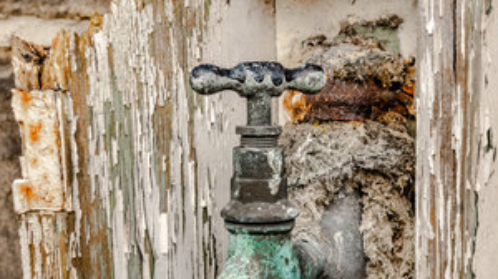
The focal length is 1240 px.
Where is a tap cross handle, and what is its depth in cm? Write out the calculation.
Location: (258, 83)
Edges: (190, 83), (324, 83)
Span in pixels = 324 − 190 = 134 px
Real span ≈ 6.2 cm
Distance from the camera = focal length × real span / span in pixels = 1240 × 6.2 / 134 = 57.4 cm
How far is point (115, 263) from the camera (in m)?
0.592
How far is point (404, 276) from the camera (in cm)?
65.6
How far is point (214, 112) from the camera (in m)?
0.644
